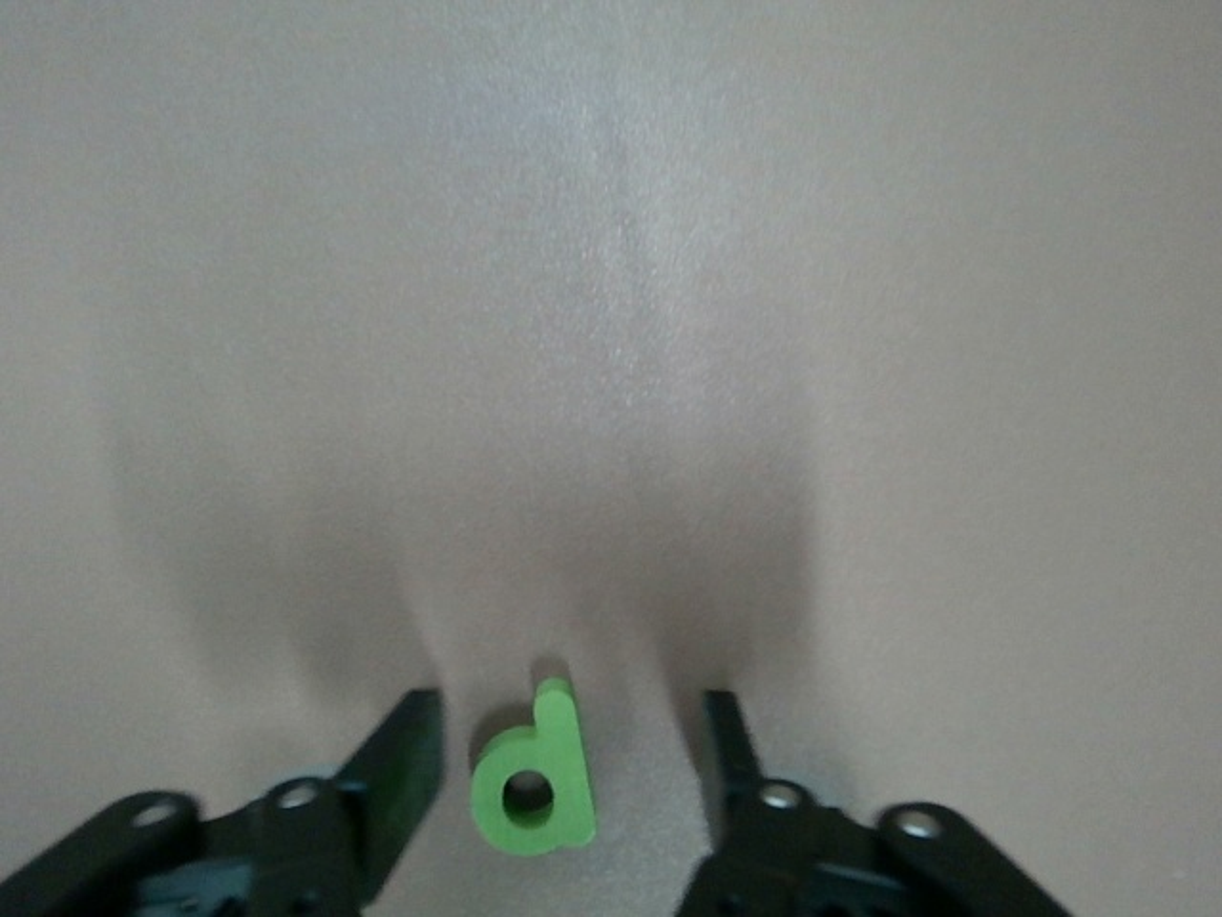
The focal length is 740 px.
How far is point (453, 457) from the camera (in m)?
0.153
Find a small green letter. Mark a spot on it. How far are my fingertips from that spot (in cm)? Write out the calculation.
Where the fingertips would meet: at (570, 746), depth ≈ 16.4 cm
Small green letter: at (548, 816), depth ≈ 15.0 cm
Forward = object depth - fingertip depth = 15.0 - 16.4 = -1.4 cm
Right of the fingertips ≈ -0.3 cm
Down from the fingertips ≈ 0.9 cm
Distance = √(forward² + right² + down²) = √((-1.4)² + (-0.3)² + 0.9²) = 1.7 cm
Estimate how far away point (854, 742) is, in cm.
15.6
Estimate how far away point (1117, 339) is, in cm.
15.4
